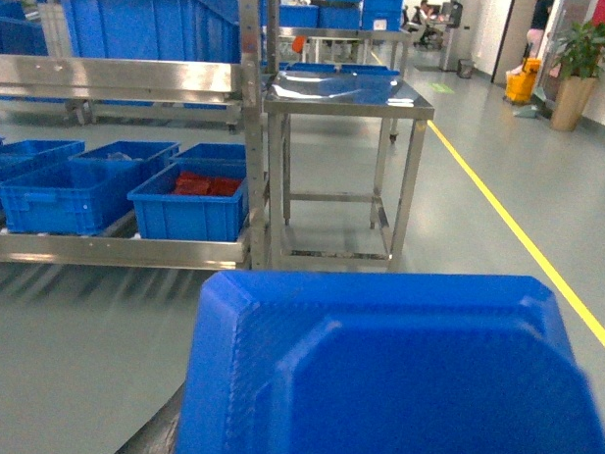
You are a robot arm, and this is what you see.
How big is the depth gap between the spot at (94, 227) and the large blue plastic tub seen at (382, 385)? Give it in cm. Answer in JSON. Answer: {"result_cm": 130}
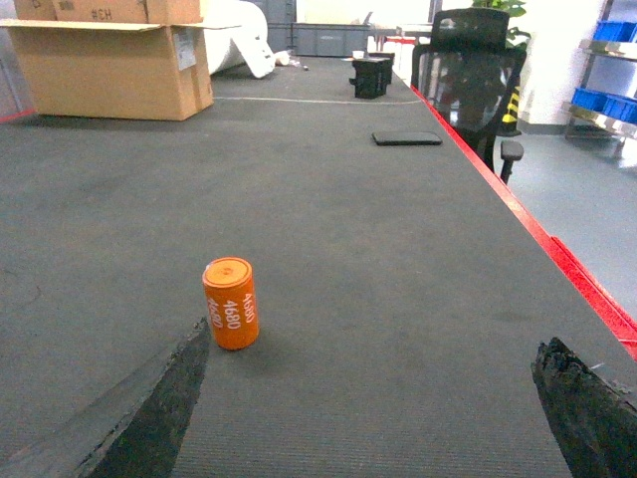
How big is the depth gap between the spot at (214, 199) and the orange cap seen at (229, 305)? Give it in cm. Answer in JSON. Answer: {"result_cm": 34}
